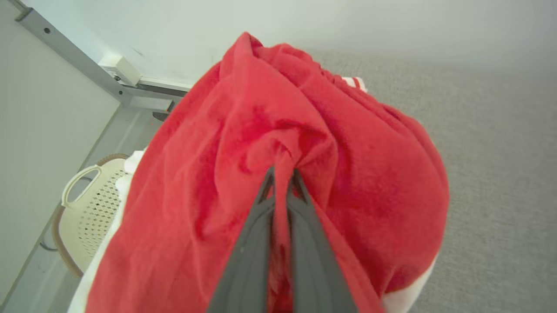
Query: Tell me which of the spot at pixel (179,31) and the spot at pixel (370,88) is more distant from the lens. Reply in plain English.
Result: The spot at pixel (179,31), by depth.
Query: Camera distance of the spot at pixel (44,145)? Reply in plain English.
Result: Around 53.5cm.
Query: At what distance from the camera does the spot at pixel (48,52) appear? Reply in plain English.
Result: 50.7cm from the camera.
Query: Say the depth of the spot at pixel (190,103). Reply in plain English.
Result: About 16.3cm.
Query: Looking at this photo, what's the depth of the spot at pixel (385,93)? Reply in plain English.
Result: Depth: 20.4cm.
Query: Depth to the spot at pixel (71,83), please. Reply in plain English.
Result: I'd estimate 57.1cm.
